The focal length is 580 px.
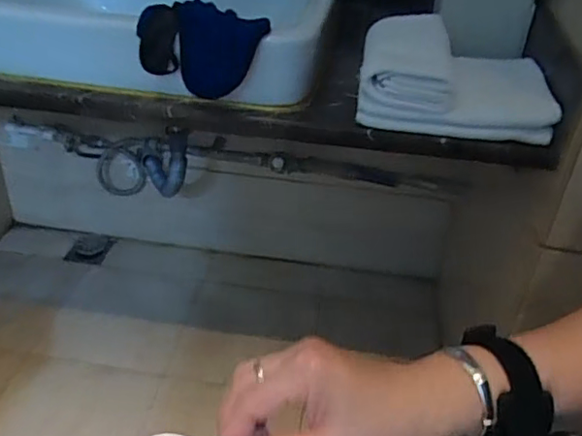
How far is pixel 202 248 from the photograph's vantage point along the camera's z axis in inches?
60.67

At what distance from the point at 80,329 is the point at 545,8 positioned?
111.3 cm

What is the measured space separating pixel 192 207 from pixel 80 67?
2.319 ft

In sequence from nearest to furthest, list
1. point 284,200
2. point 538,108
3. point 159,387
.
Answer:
point 538,108 < point 159,387 < point 284,200

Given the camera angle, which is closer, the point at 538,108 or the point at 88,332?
the point at 538,108

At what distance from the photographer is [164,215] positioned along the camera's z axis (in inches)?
58.89

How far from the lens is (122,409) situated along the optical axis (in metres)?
1.15

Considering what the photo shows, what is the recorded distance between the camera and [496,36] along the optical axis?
85.8 cm

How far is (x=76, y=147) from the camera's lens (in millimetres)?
1415

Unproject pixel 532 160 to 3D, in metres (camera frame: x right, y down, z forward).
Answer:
(0.307, -0.074, 0.732)

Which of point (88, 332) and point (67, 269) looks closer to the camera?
point (88, 332)

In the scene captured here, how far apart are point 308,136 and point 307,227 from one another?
2.274 ft

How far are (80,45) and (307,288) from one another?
35.69 inches

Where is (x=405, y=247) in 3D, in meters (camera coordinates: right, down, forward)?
(0.288, 0.073, 1.454)

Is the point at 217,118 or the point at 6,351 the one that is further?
the point at 6,351

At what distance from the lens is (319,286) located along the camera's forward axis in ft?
4.92

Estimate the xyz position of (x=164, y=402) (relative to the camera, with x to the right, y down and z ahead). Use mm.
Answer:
(-249, 363, 1165)

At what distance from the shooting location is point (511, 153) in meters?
0.73

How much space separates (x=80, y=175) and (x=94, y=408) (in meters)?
0.59

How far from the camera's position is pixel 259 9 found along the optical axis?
3.488 feet

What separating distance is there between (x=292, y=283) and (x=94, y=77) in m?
0.84

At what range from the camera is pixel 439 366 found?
36.7 centimetres

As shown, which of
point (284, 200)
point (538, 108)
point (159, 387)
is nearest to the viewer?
point (538, 108)
